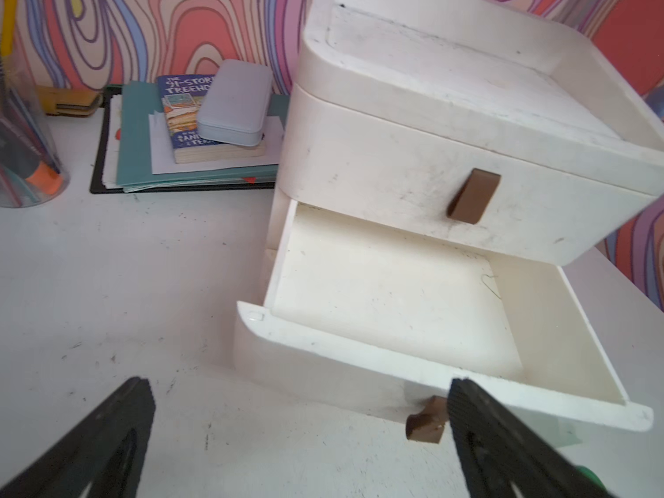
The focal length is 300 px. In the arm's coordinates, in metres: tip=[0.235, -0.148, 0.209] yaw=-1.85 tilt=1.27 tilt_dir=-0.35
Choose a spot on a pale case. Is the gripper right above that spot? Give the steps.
Pale case: pixel (235, 101)
Going straight down, the gripper lands at: (247, 484)
Gap right in the image ≈ -0.085 m
Gap up in the image ≈ 0.400 m
Image right, in the arm's axes = (cos(yaw), sin(yaw)) = (cos(-1.85), sin(-1.85)) = (-0.276, -0.961)
Image up, in the arm's axes = (-sin(yaw), cos(yaw)) = (0.961, -0.276)
Move = gap right × image right + gap up × image up = -0.085 × (-0.276, -0.961) + 0.400 × (0.961, -0.276) = (0.408, -0.029) m
Goal = tip + move = (0.235, -0.148) + (0.408, -0.029) = (0.643, -0.177) m
Length of the move = √(0.408² + (-0.029)²) = 0.409 m
Lined up (within 0.02 m)? 0.409 ≥ 0.02, so no
